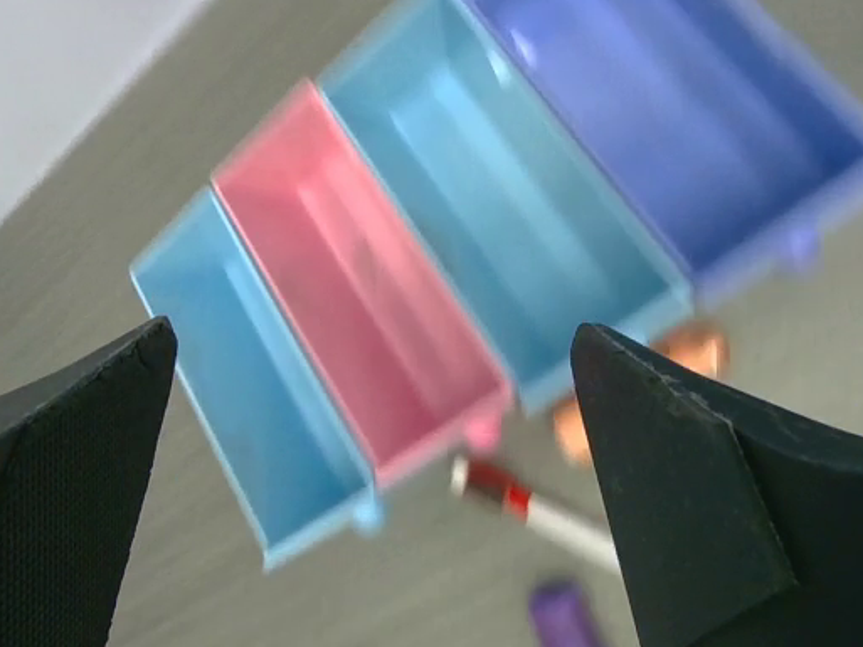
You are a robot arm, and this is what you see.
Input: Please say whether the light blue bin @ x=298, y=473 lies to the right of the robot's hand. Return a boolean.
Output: false
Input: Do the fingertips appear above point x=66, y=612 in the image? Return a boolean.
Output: true
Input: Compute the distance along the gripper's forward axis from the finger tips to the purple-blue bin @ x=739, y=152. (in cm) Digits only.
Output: 13.3
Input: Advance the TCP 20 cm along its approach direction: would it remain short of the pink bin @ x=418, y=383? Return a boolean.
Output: false
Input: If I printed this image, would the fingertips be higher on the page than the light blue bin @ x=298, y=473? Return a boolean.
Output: true
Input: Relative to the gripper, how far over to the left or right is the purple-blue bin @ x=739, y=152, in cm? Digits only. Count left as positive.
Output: -15.5
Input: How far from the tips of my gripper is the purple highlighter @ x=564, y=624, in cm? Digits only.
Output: 23.8
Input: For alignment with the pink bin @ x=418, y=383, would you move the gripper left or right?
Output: right
